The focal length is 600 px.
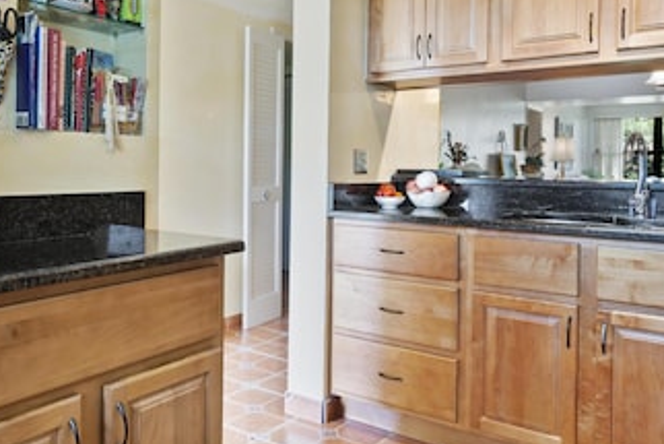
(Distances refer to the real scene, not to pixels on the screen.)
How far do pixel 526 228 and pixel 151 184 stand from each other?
1324 millimetres

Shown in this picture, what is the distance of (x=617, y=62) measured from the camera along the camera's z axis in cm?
233

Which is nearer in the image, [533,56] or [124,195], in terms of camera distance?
[124,195]

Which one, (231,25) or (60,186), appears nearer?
(60,186)

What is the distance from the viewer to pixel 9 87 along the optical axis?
4.83ft

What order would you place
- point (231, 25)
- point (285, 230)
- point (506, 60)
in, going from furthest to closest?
point (285, 230), point (231, 25), point (506, 60)

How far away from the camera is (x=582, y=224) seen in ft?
7.40

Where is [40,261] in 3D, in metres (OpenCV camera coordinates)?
(-0.61, 0.08, 1.22)

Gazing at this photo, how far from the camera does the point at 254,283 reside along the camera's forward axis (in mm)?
4257

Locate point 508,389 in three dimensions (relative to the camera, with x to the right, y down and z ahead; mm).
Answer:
(643, 607, 2312)

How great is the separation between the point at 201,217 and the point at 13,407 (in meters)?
2.78

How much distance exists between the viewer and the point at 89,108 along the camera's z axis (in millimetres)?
1663

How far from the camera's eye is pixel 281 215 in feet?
15.4

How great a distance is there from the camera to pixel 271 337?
4.03m

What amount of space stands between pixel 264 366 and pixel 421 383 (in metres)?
1.21

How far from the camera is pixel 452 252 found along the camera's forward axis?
2.39 meters

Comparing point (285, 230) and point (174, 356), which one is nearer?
point (174, 356)

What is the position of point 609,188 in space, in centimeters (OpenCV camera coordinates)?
(115, -15, 256)

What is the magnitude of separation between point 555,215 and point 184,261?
179 cm

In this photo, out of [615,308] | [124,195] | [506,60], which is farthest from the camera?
[506,60]

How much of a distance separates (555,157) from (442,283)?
0.85 m

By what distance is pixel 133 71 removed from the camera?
1.78m

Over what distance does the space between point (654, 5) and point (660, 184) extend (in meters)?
0.70
